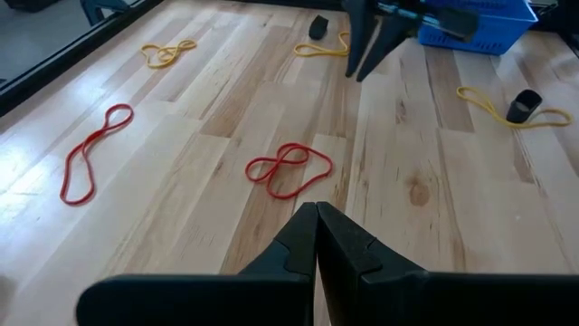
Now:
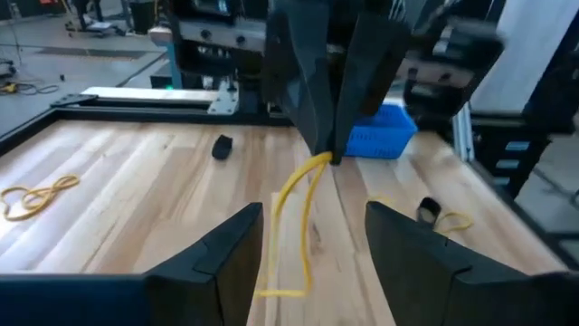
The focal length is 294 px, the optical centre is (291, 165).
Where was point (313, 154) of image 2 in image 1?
moved
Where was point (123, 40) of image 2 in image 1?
out of view
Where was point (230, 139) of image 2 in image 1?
[325, 22]
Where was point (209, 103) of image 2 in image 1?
out of view
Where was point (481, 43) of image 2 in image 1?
moved
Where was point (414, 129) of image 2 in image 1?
[532, 18]
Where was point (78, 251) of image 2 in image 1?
[203, 94]
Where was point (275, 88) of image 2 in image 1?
moved
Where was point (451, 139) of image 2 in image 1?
[576, 43]
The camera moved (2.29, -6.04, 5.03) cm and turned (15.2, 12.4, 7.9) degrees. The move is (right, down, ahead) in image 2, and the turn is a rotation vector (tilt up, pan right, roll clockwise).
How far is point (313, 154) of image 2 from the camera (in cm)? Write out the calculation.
In image 1: it moved, so can't triangulate
Depth by eye: about 12.0 cm
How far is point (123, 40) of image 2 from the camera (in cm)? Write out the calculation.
In image 1: out of view, so can't triangulate
Depth by eye: about 481.6 cm
